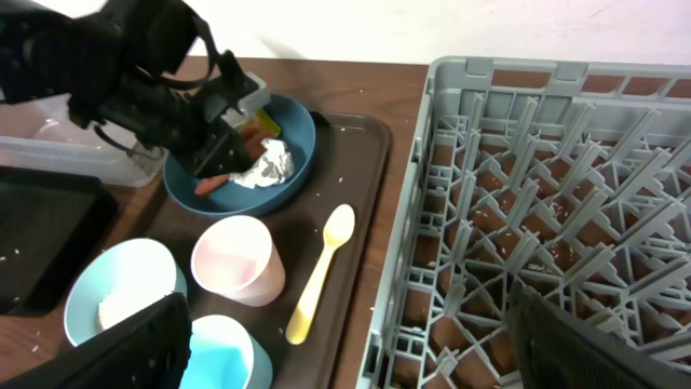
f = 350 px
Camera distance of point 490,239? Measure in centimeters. 36.7 cm
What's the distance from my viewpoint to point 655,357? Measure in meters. 0.272 m
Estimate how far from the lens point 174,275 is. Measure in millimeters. 364 mm
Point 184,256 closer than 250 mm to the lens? No
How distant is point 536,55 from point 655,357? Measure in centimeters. 39.5 cm
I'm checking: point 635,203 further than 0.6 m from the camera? No
